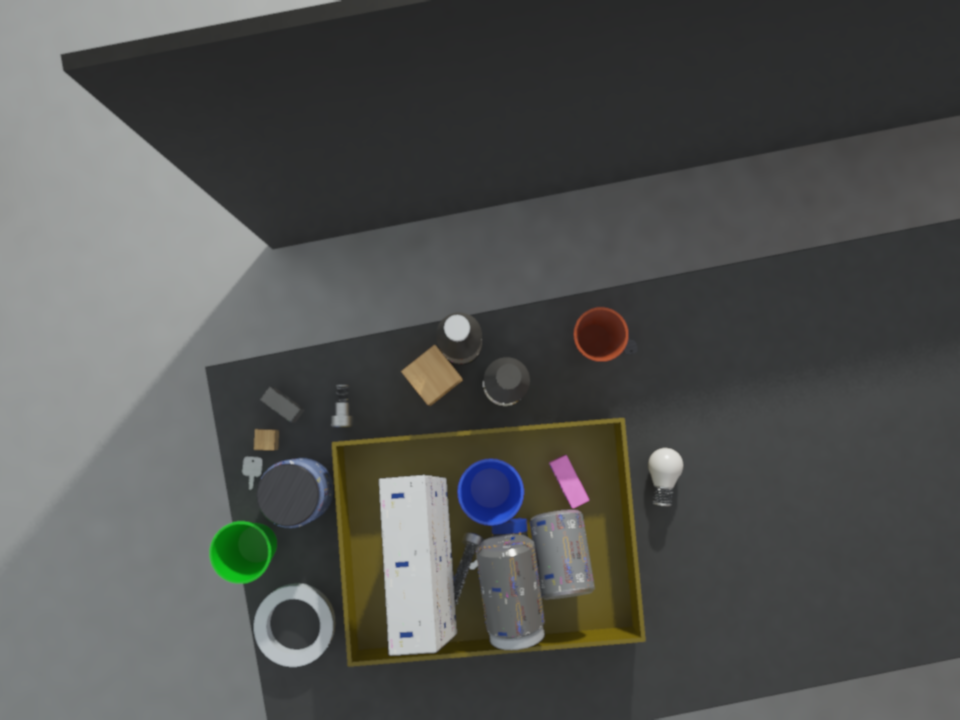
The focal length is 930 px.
Given the block @ (282,404) and the point at (368,145), return the one farther from the camera. Tell me briefly.
The point at (368,145) is more distant.
How far away from the viewer does the point at (458,399) sit, in meters? Tell me briefly.
1.35 m or so.
What's the distance to the cup @ (490,492) from the camera position, in meters? Tell me briefly.
Somewhere near 1.33 m.
How far away does the cube @ (266,439) sit from the point where this was shot, in meters? Tell me briefly.
It's about 1.32 m away.
How much distance separates the camera from the point at (532,469), in meters? Tell me briefly.
Roughly 1.34 m from the viewpoint.
